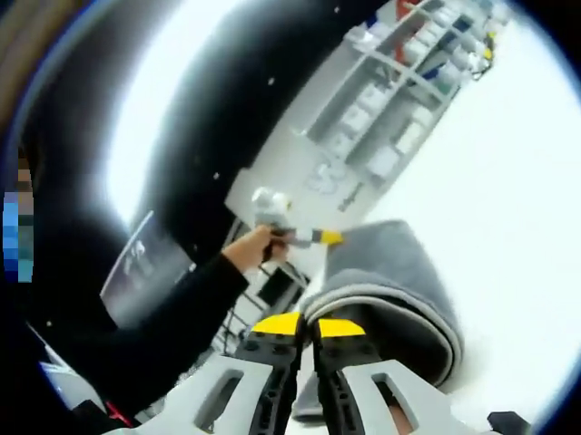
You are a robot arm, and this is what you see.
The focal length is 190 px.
depth to the surface at 146,198	181 centimetres
farther-by the surface at 212,190 vs the surface at 292,66	82 centimetres
distance from camera to the surface at 286,175	298 centimetres
depth of the surface at 349,184	270 centimetres
the surface at 207,154 depth (from camera)	228 centimetres
